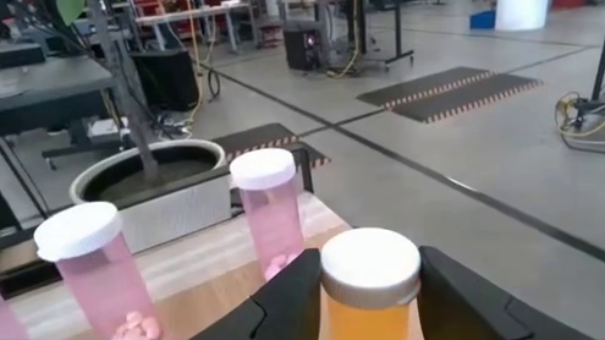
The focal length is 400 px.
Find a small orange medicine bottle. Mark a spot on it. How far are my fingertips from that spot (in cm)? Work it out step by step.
Where the fingertips would meet: pixel (366, 264), depth ≈ 10.9 cm
Small orange medicine bottle: pixel (370, 261), depth ≈ 9.9 cm
Forward = object depth − fingertip depth = 9.9 − 10.9 = -1.0 cm
Right of the fingertips ≈ 0.0 cm
Down from the fingertips ≈ -0.2 cm
Straight-line distance = √(forward² + right² + down²) = √((-1.0)² + 0.0² + (-0.2)²) = 1.0 cm
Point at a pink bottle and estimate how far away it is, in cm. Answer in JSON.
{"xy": [263, 169], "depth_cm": 16.0}
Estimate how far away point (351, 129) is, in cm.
289.4
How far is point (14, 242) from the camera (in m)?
0.504
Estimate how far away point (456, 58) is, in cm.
428.6
